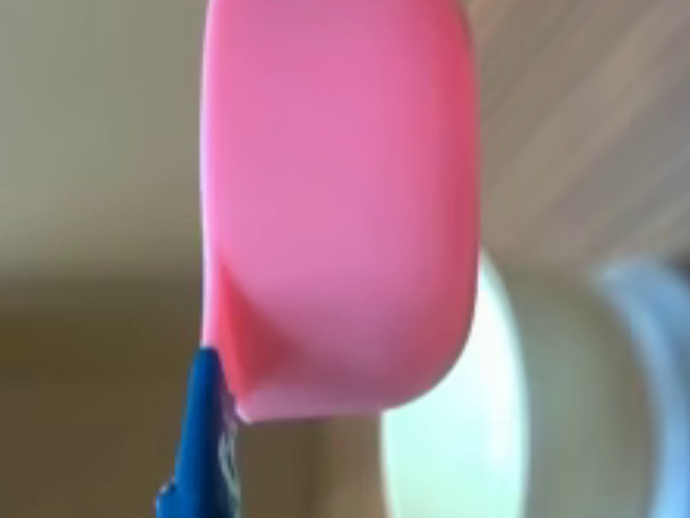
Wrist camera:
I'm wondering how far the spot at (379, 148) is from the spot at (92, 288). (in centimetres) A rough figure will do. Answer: ~108 cm
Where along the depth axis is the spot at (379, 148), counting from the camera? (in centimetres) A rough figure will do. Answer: ~13 cm
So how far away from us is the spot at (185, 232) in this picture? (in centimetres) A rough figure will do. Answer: ~104 cm
